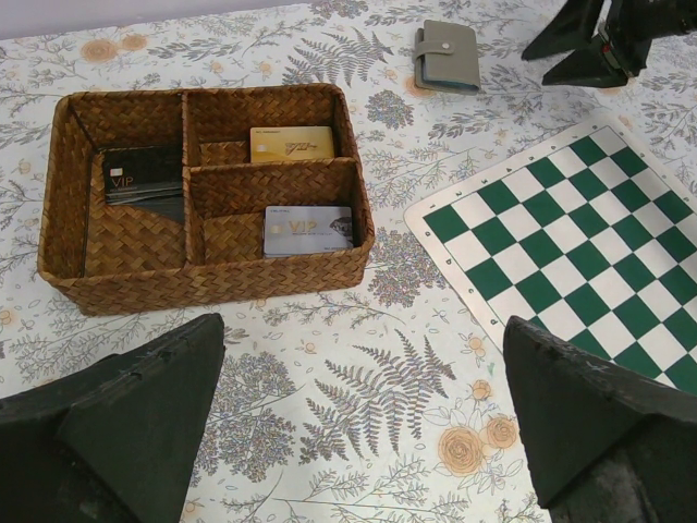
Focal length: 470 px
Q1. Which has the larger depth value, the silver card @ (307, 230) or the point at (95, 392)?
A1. The silver card @ (307, 230).

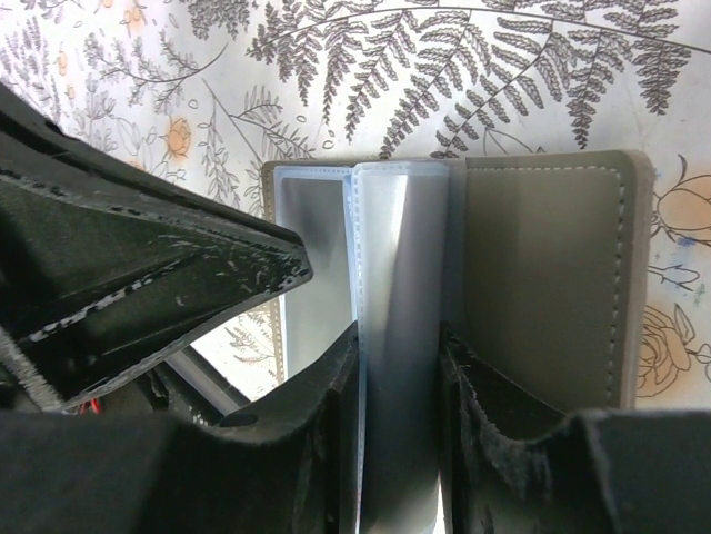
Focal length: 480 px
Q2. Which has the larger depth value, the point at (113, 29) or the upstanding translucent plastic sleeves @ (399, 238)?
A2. The point at (113, 29).

